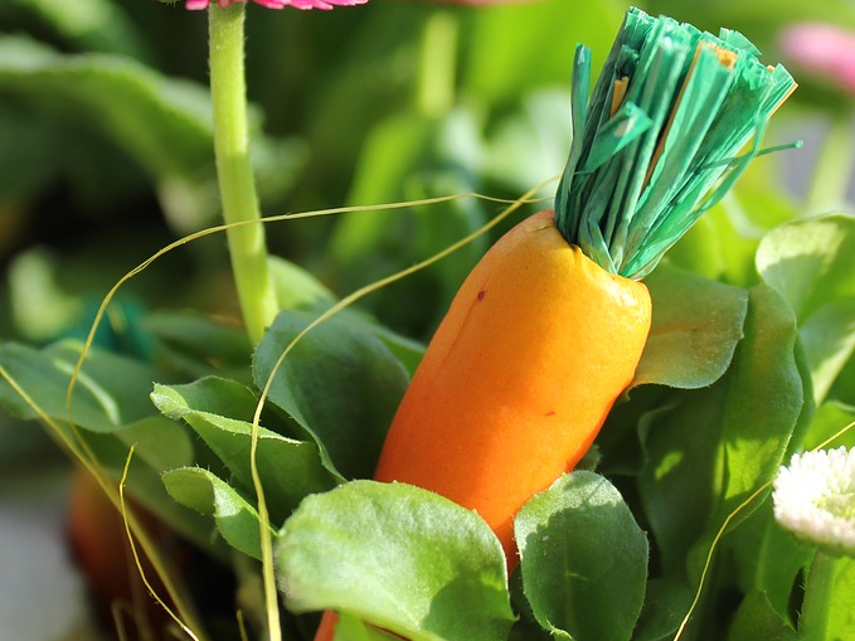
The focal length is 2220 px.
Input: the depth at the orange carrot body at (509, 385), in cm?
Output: 23 cm.
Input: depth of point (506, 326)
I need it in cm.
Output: 23 cm.
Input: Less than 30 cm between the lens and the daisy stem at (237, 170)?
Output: Yes.
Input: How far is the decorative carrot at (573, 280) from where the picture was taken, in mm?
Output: 223 mm.
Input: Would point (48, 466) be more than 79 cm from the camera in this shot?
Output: No.
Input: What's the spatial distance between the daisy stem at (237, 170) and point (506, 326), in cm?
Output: 4 cm.
